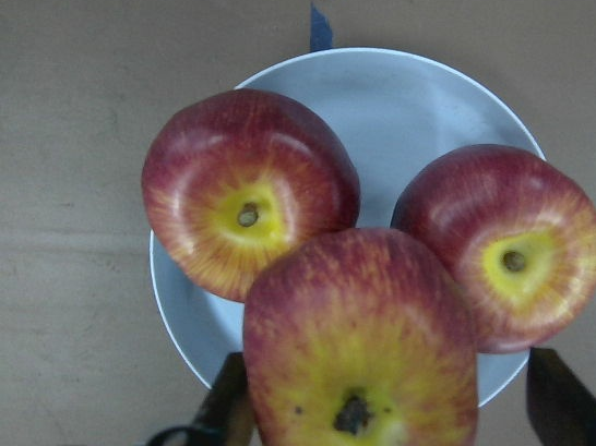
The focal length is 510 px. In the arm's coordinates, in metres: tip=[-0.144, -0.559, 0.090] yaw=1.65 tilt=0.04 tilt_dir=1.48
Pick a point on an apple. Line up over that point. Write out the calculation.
Apple: pixel (360, 347)
Where the gripper would land: (371, 284)
Offset right in the image: about -0.011 m
Offset up in the image: about 0.026 m, after correcting for the viewing angle (in raw pixels, the point is below the landing spot)
Image right, in the arm's axes = (cos(yaw), sin(yaw)) = (cos(1.65), sin(1.65)) = (-0.079, 0.997)
Image up, in the arm's axes = (-sin(yaw), cos(yaw)) = (-0.997, -0.079)
Move = offset right * image right + offset up * image up = -0.011 * (-0.079, 0.997) + 0.026 * (-0.997, -0.079) = (-0.025, -0.013) m
New position = tip + move = (-0.144, -0.559) + (-0.025, -0.013) = (-0.169, -0.572) m
Distance to move = sqrt((-0.025)^2 + (-0.013)^2) = 0.028 m
Lined up already (within 0.02 m)? 0.028 >= 0.02, so no
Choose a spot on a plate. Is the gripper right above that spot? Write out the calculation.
Plate: pixel (401, 108)
Where the gripper would land: (371, 284)
Offset right in the image: about 0.014 m
Offset up in the image: about 0.084 m
Image right, in the arm's axes = (cos(yaw), sin(yaw)) = (cos(1.65), sin(1.65)) = (-0.079, 0.997)
Image up, in the arm's axes = (-sin(yaw), cos(yaw)) = (-0.997, -0.079)
Move = offset right * image right + offset up * image up = 0.014 * (-0.079, 0.997) + 0.084 * (-0.997, -0.079) = (-0.085, 0.007) m
New position = tip + move = (-0.144, -0.559) + (-0.085, 0.007) = (-0.229, -0.552) m
Distance to move = sqrt((-0.085)^2 + 0.007^2) = 0.085 m
Lined up (within 0.02 m)? 0.085 >= 0.02, so no
